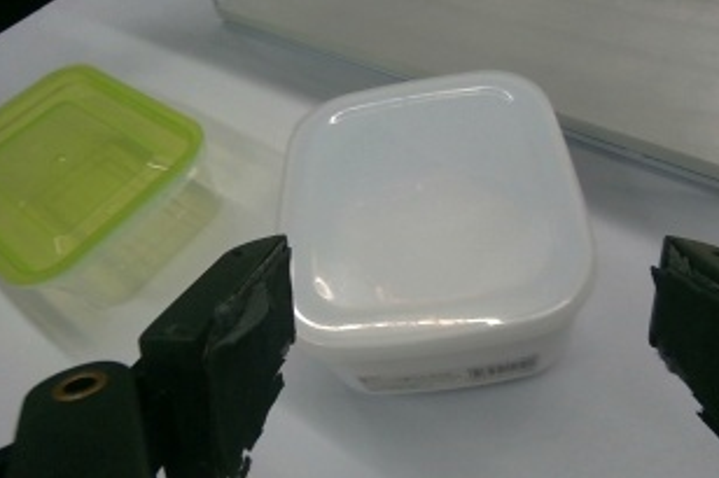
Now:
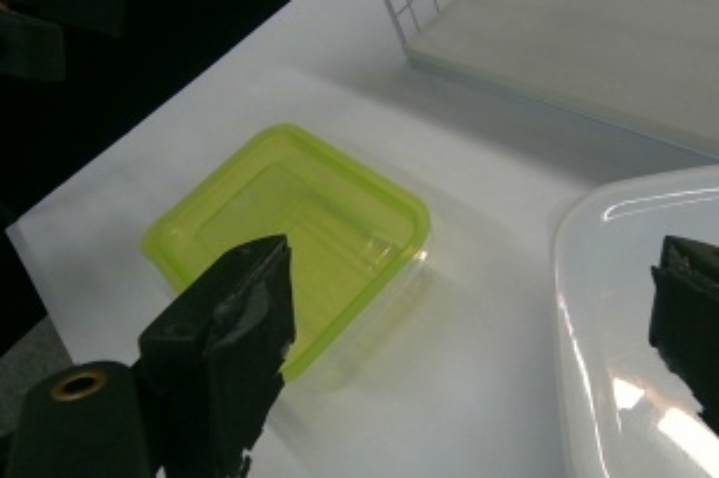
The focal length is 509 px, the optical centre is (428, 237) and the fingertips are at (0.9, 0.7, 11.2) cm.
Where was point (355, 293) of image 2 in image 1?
[123, 202]
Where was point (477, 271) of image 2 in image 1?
[263, 196]
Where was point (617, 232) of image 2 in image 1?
[341, 131]
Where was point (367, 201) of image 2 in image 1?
[150, 129]
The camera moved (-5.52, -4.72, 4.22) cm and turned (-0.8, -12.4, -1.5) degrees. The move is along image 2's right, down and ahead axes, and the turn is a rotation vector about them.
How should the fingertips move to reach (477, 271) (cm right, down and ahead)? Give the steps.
In image 1: (263, 196)
Lens distortion: small
With the camera's turn undone = (263, 196) rotated by (0.8, 12.4, 1.5) degrees = (379, 188)
Parallax in x = 379 - 477 = -98 px
Pixels from centre = 379 - 428 = -49 px
Depth = (focal length * move right - pixels from centre * move ahead) / parallax = (509 * (-5.52) - (-49) * 4.22) / (-98) = (-2809.68 - (-206.78)) / (-98) = -2602.9 / (-98) = 26.6 cm
Right of the camera = (x - centre x) * depth / focal length = (477 - 428) * 26.6 / 509 = 2.6 cm
Down from the camera = (y - centre y) * depth / focal length = (271 - 237) * 26.6 / 509 = 1.8 cm
Offset = (right, down, depth) - fingertips = (2.6, 1.8, 26.6) - (0.9, 0.7, 11.2) = (1.7, 1.1, 15.4) cm
Between the fingers? no
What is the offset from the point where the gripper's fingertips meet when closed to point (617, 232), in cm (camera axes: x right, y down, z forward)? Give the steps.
In image 1: (341, 131)
Lens distortion: small
With the camera's turn undone = (341, 131) rotated by (0.8, 12.4, 1.5) degrees = (455, 124)
Parallax in x = 455 - 617 = -162 px
Pixels from centre = 455 - 428 = 27 px
Depth = (focal length * move right - pixels from centre * move ahead) / parallax = (509 * (-5.52) - 27 * 4.22) / (-162) = (-2809.68 - 113.94) / (-162) = -2923.62 / (-162) = 18.0 cm
Right of the camera = (x - centre x) * depth / focal length = (617 - 428) * 18.0 / 509 = 6.7 cm
Down from the camera = (y - centre y) * depth / focal length = (232 - 237) * 18.0 / 509 = -0.2 cm
Offset = (right, down, depth) - fingertips = (6.7, -0.2, 18.0) - (0.9, 0.7, 11.2) = (5.8, -0.9, 6.8) cm
Between the fingers? no
